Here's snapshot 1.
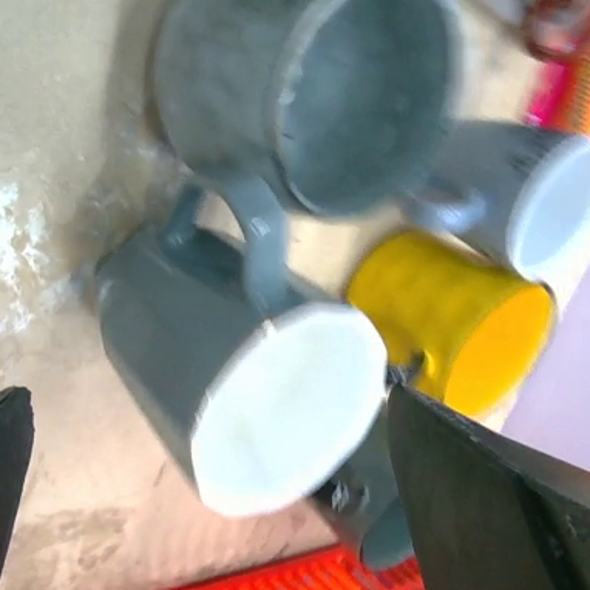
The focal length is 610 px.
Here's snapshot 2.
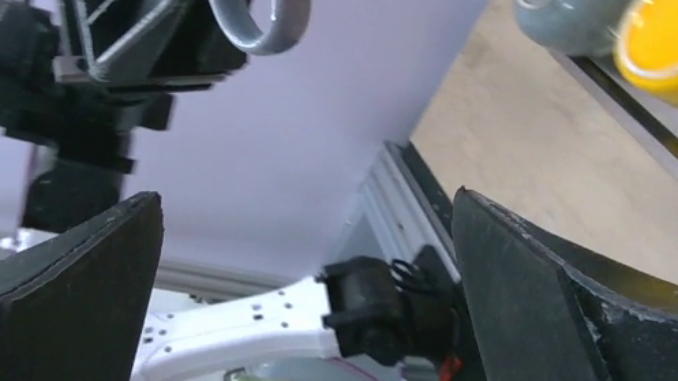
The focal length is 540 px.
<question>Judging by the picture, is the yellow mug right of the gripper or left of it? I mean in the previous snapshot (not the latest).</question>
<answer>right</answer>
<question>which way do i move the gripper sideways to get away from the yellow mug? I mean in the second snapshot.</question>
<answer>left</answer>
